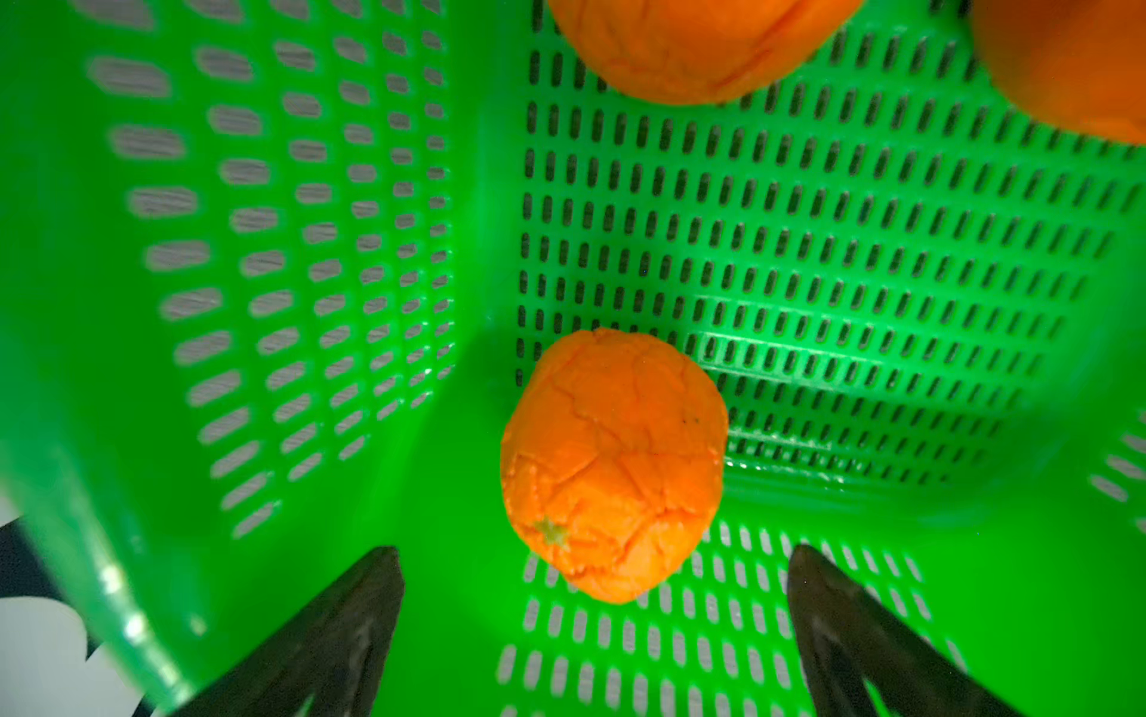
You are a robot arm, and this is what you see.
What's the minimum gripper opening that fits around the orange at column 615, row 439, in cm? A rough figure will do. 5cm
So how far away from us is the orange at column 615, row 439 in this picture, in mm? 88mm
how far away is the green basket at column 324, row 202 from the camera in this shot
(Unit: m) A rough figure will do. 0.08m
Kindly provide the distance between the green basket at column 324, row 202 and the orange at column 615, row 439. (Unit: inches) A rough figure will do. 3in
